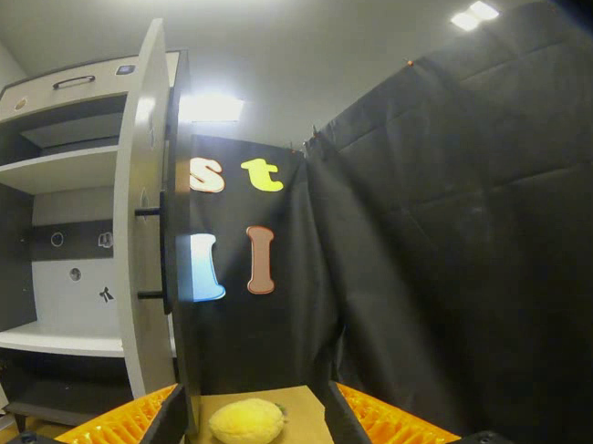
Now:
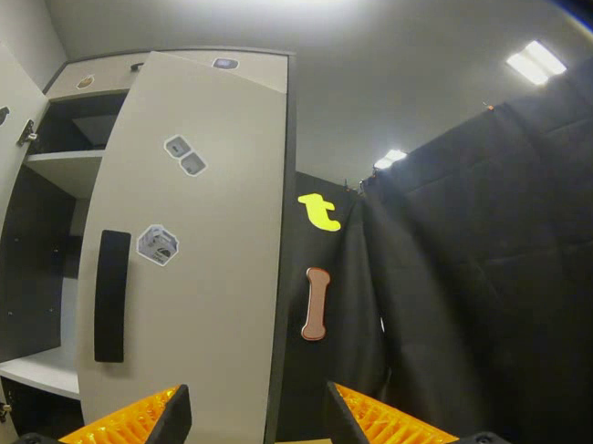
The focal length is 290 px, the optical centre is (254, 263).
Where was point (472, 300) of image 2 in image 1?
[407, 245]
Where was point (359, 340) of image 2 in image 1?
[310, 291]
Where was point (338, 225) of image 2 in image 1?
[280, 185]
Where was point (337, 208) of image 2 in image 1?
[280, 169]
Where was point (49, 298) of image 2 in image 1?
[22, 280]
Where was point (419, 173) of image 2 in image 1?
[351, 130]
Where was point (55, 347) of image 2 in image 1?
[33, 320]
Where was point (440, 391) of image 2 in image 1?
[389, 336]
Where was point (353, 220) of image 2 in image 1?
[298, 179]
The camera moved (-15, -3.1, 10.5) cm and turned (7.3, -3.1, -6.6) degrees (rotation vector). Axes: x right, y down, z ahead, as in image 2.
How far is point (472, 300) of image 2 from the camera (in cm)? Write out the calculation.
In image 1: (407, 245)
Lens distortion: too large to triangulate
Estimated depth: about 75.5 cm
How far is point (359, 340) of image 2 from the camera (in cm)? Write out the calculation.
In image 1: (310, 291)
Lens distortion: too large to triangulate
Estimated depth: about 112.3 cm
